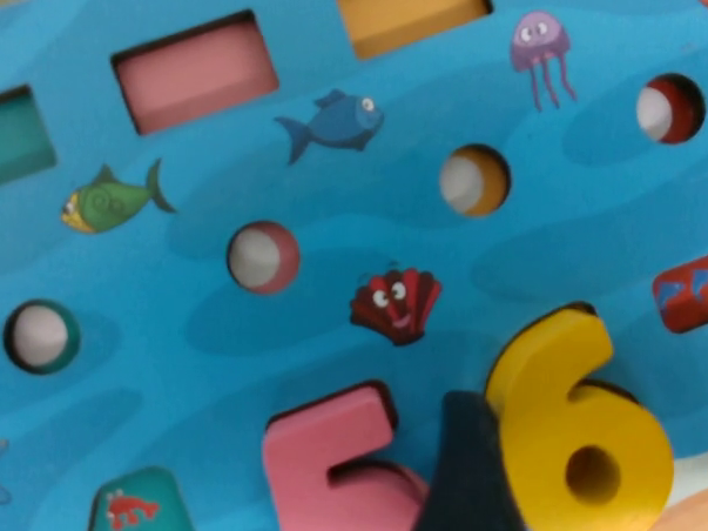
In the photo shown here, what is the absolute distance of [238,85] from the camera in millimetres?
117

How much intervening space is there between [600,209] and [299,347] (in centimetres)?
5.5

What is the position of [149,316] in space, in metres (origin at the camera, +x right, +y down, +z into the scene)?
(-0.032, 0.008, 0.112)

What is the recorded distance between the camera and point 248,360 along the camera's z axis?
11.3cm

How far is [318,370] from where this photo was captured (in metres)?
0.114

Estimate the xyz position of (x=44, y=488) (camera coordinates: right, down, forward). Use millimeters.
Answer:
(-48, 34, 111)

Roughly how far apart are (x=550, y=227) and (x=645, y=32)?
3.7 centimetres

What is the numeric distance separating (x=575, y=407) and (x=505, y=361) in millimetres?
13

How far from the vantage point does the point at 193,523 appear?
114 mm

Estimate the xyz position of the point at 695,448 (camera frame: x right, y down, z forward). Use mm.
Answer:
(58, 31, 122)

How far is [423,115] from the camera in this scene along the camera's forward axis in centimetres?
11.7

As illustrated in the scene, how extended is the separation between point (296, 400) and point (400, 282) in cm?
2.5

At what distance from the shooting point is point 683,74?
121mm

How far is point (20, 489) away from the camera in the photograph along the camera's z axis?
111mm

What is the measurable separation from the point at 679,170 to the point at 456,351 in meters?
0.049

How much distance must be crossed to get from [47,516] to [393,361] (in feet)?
0.192

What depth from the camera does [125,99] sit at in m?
0.114

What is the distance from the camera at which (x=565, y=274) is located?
0.389ft
